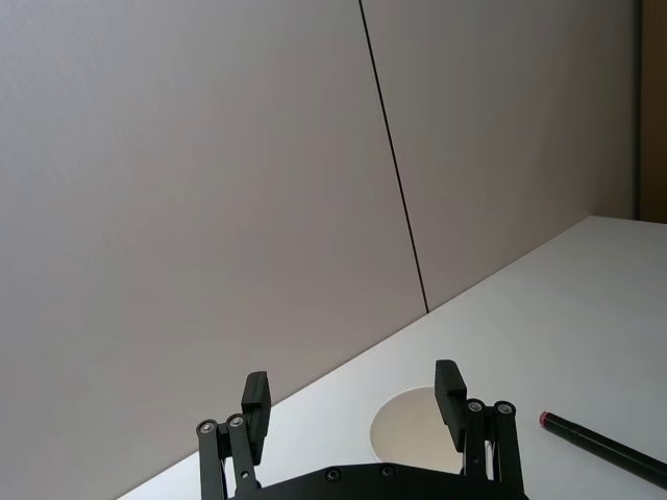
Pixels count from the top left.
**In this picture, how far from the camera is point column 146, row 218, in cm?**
Roughly 42.0 cm

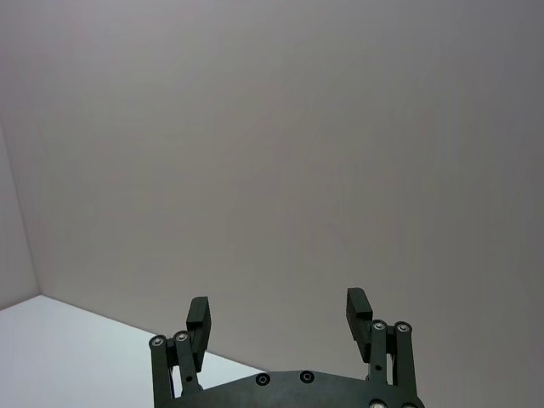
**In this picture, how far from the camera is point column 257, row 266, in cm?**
Roughly 44.5 cm

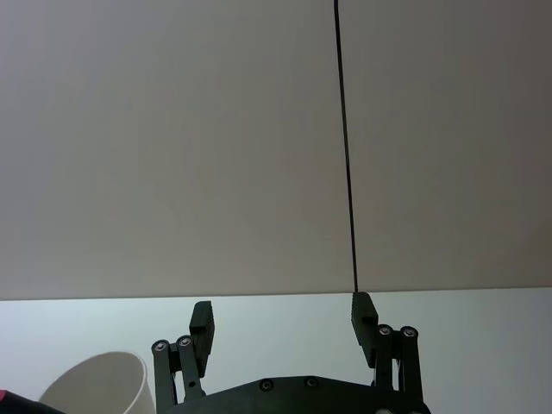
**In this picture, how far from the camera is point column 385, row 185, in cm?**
Roughly 42.7 cm

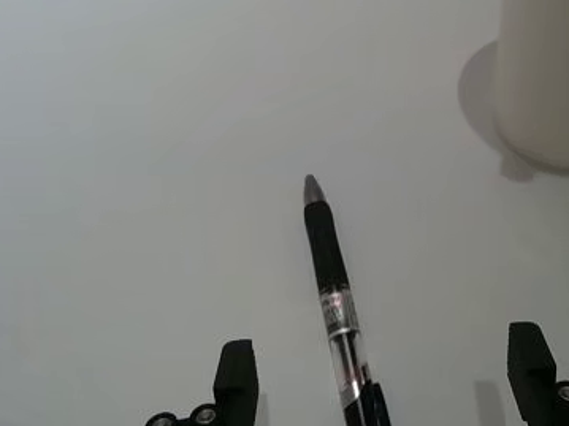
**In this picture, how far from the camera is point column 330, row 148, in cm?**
Roughly 27.0 cm

